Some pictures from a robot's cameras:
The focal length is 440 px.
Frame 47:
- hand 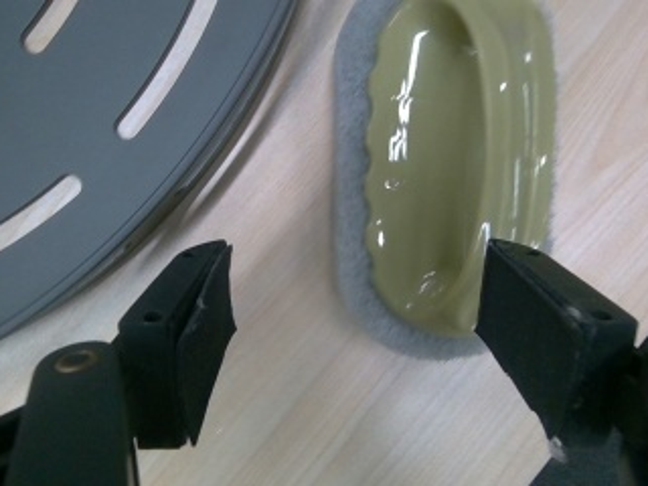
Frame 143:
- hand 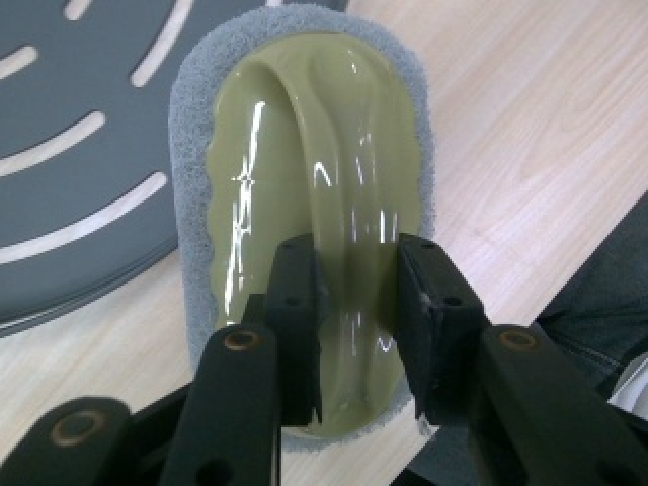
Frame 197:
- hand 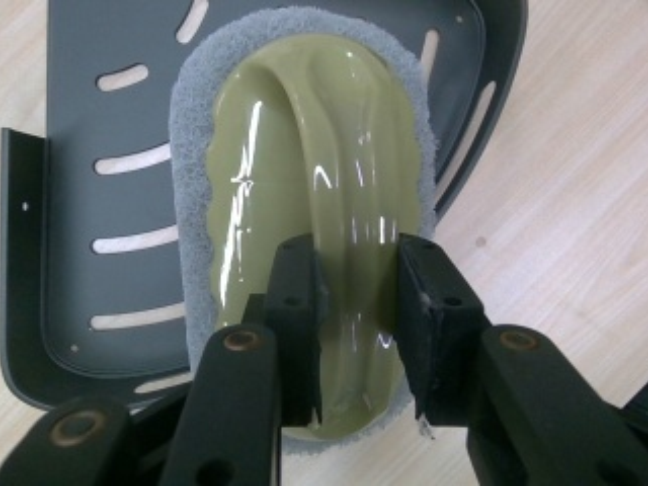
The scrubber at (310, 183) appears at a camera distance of 9.5 cm.
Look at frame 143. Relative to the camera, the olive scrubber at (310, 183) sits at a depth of 9.5 cm.
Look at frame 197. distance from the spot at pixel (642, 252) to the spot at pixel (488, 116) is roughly 15.3 cm
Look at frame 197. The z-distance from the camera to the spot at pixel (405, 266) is 9.3 cm.
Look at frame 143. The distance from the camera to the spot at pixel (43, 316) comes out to 19.2 cm.
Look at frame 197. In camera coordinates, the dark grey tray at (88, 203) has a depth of 21.7 cm.
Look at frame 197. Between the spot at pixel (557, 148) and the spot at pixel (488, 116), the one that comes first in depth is the spot at pixel (488, 116).
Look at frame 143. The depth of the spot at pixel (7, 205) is 20.6 cm.
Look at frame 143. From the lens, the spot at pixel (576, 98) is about 26.5 cm away.
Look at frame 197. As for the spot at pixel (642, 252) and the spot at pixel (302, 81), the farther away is the spot at pixel (642, 252).
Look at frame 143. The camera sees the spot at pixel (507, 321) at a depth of 27.5 cm.
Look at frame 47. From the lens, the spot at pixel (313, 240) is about 16.9 cm away.
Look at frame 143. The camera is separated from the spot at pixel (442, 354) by 7.8 cm.
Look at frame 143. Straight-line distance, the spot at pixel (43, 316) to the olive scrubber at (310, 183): 16.4 cm.
